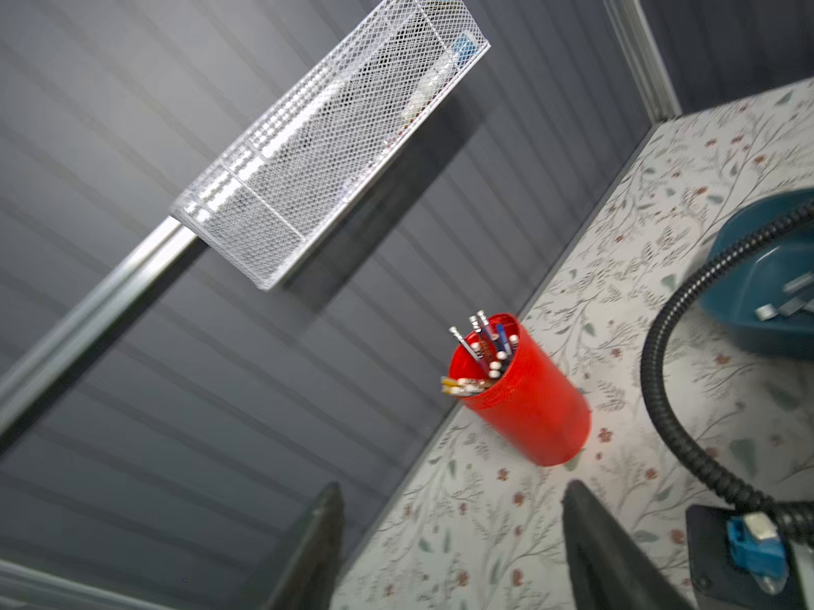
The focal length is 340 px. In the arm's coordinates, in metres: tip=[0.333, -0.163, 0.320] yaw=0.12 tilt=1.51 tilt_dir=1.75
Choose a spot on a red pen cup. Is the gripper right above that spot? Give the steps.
Red pen cup: pixel (528, 402)
Spot straight below the gripper: below the picture
Gap right in the picture ≈ -0.053 m
Gap up in the picture ≈ 0.203 m
Picture right, in the arm's axes = (cos(yaw), sin(yaw)) = (cos(0.12), sin(0.12)) = (0.993, 0.120)
Picture up, in the arm's axes = (-sin(yaw), cos(yaw)) = (-0.120, 0.993)
Move = gap right · picture right + gap up · picture up = -0.053 · (0.993, 0.120) + 0.203 · (-0.120, 0.993) = (-0.077, 0.195) m
Target = tip + move = (0.333, -0.163) + (-0.077, 0.195) = (0.256, 0.032) m
Length of the move = √((-0.077)² + 0.195²) = 0.210 m
Lined up (within 0.02 m)? 0.210 ≥ 0.02, so no
